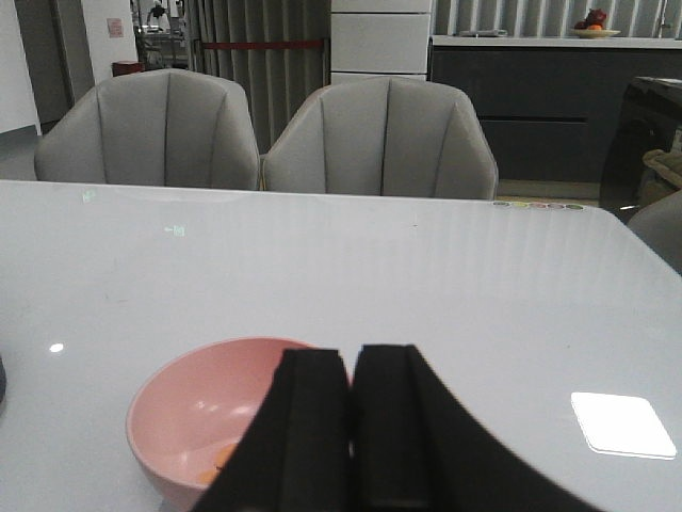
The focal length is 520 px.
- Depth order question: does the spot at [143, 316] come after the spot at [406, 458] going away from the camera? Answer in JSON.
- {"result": true}
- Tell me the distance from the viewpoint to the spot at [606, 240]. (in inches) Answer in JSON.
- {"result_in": 28.1}
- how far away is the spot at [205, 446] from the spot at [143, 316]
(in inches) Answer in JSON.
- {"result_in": 8.4}
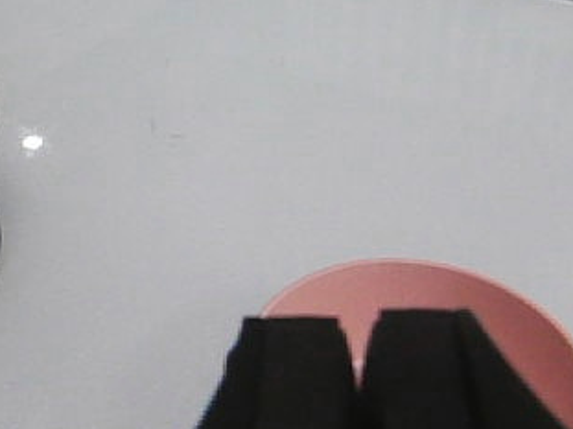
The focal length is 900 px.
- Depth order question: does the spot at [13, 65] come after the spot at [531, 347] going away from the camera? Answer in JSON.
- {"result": true}
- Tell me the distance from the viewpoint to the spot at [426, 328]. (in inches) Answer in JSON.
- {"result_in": 4.2}
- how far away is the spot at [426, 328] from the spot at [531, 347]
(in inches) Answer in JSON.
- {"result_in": 11.3}
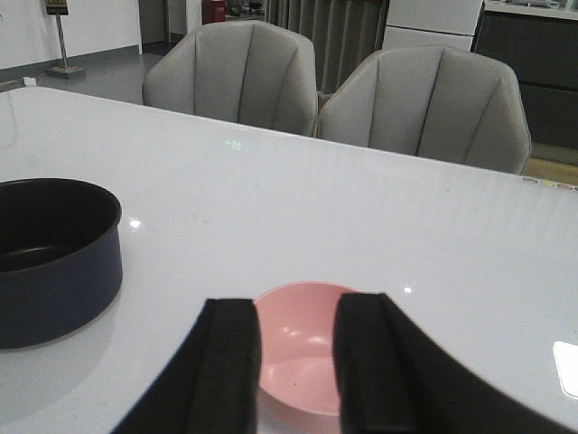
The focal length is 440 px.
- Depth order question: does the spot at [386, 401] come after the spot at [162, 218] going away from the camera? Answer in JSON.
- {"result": false}
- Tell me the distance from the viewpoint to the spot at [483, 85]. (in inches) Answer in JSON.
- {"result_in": 41.0}
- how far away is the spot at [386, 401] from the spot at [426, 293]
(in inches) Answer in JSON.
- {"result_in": 17.6}
